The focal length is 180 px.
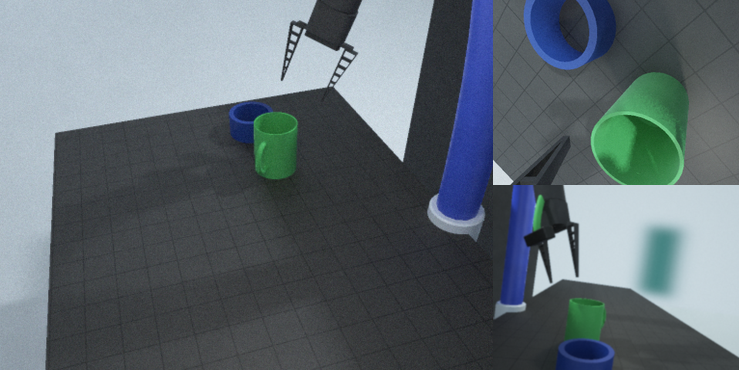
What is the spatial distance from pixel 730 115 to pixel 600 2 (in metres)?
0.201

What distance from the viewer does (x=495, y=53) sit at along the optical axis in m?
0.329

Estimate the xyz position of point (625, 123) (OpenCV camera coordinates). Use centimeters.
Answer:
(1.3, 3.9, 23.4)

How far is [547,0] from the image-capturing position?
0.211m

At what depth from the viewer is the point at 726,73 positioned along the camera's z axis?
0.191 meters

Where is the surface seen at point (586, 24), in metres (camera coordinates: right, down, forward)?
(-0.038, -0.090, 0.237)

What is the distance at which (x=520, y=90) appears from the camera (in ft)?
1.118

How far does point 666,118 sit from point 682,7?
0.403 ft

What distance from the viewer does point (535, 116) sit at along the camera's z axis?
353 mm

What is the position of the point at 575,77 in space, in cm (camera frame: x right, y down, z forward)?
(-6.0, -2.3, 28.0)

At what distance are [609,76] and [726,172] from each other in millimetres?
208

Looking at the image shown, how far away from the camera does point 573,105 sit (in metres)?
0.306

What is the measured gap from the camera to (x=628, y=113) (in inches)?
5.63

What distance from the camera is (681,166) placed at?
0.471ft

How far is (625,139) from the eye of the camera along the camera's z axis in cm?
22.0
